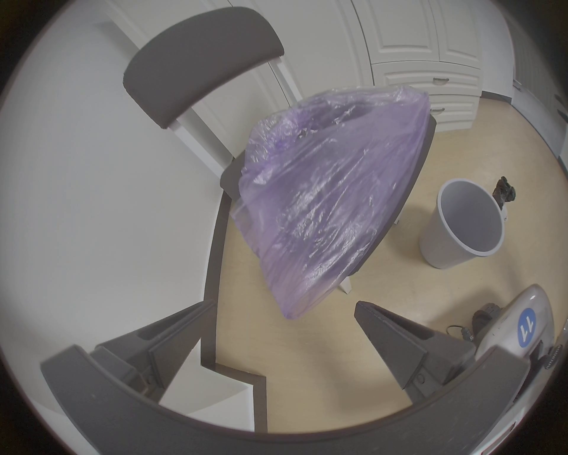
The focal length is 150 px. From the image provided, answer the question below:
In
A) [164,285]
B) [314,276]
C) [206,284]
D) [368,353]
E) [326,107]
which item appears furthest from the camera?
[206,284]

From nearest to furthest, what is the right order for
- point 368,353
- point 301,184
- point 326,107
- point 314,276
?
1. point 314,276
2. point 301,184
3. point 326,107
4. point 368,353

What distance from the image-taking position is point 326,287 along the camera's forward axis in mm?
123

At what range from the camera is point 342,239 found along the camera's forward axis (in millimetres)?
120

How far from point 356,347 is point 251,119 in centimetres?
101.5

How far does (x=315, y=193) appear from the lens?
0.13m

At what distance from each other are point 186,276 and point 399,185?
776mm

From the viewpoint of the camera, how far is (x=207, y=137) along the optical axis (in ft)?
2.37

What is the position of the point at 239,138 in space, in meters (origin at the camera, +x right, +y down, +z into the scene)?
(-0.228, -0.462, 0.703)

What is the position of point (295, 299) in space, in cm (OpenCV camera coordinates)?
(1.0, 5.7, 11.5)

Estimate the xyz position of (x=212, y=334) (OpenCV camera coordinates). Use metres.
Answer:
(-0.344, 0.508, 0.605)

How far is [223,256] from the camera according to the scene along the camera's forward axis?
83.8 centimetres

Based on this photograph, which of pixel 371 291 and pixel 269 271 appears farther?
pixel 371 291

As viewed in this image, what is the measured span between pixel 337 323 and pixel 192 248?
2.311 feet

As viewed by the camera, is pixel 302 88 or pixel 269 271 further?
pixel 302 88

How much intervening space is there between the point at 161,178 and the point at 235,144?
1.354 feet

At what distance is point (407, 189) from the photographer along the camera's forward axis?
145 millimetres

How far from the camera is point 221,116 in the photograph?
23.17 inches

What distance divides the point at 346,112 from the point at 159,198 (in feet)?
2.43

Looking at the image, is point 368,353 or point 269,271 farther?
point 368,353

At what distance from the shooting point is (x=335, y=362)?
0.40 m

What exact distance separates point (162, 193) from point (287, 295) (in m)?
0.74

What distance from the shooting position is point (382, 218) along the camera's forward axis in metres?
0.12
